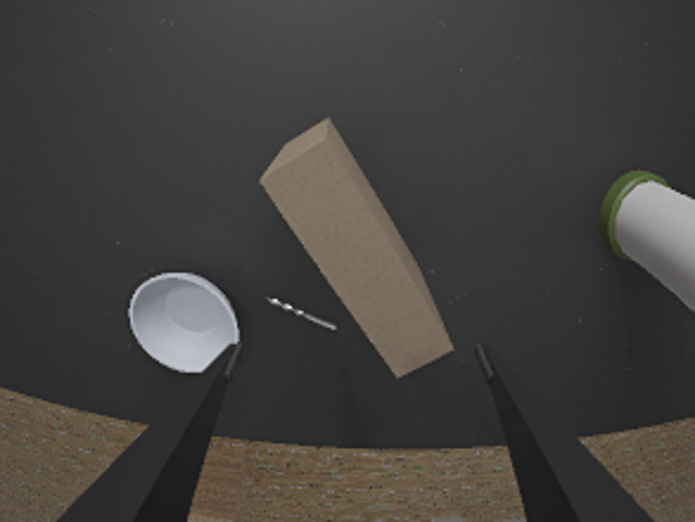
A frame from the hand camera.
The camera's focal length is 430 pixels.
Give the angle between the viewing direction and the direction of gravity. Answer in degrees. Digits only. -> 24
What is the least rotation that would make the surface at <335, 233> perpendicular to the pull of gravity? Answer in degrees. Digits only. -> 0
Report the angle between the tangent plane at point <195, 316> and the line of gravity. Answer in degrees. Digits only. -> 90
